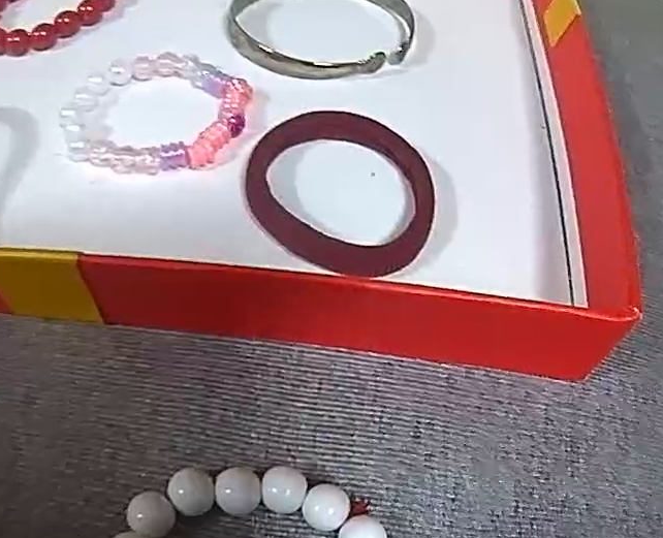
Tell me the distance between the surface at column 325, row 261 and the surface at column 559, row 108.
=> About 100 millimetres
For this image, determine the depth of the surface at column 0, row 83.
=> About 188 millimetres
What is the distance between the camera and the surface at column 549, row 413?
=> About 140 millimetres
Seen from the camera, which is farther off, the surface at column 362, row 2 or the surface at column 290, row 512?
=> The surface at column 362, row 2
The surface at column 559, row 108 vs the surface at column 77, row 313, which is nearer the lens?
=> The surface at column 77, row 313
